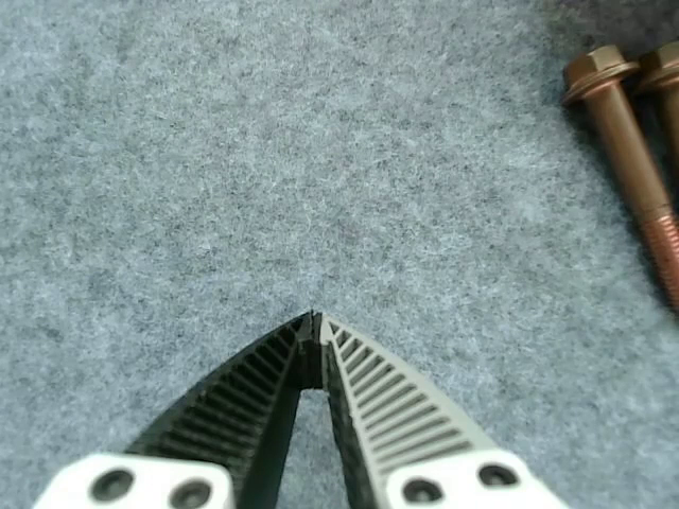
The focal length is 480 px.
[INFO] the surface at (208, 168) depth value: 14.5 cm
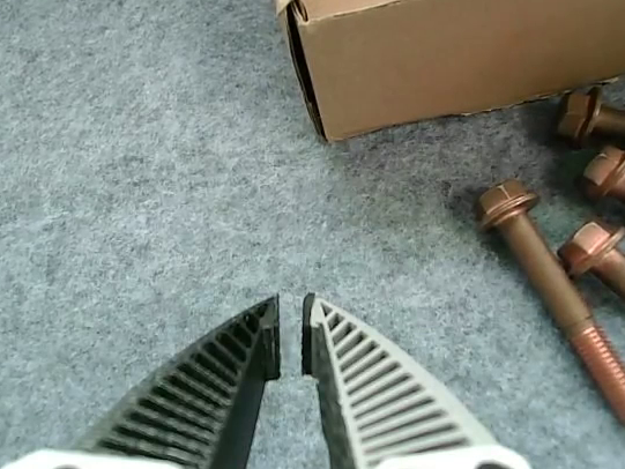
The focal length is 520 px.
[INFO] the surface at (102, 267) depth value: 18.4 cm
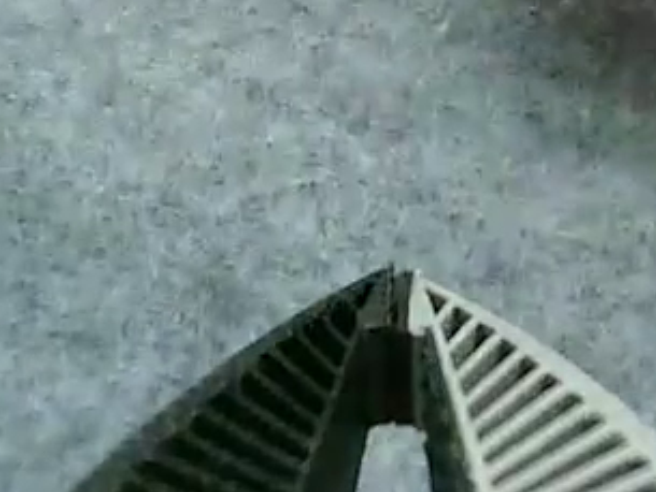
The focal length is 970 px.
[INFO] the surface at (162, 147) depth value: 16.0 cm
